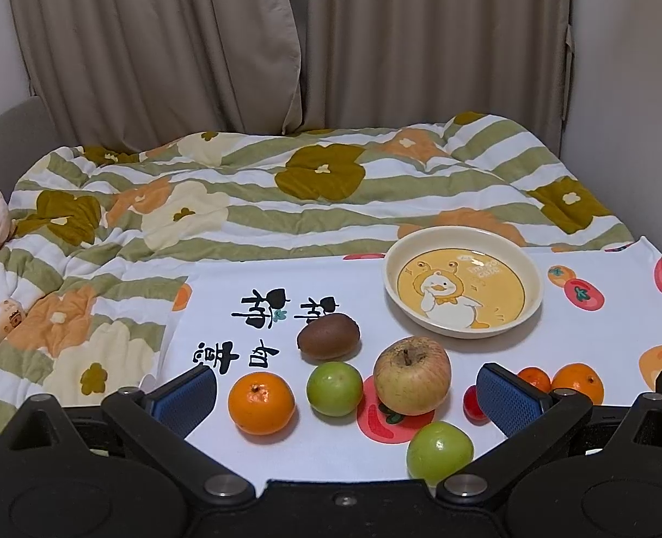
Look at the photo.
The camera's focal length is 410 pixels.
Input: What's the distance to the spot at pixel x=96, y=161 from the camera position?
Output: It's roughly 50.9 in from the lens.
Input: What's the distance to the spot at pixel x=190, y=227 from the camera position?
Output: It's roughly 38.7 in from the lens.
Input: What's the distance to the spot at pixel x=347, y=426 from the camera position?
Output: It's roughly 14.1 in from the lens.
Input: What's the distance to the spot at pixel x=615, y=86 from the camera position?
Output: It's roughly 38.3 in from the lens.
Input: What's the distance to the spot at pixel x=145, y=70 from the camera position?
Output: It's roughly 50.7 in from the lens.
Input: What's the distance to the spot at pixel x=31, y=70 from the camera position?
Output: It's roughly 46.9 in from the lens.
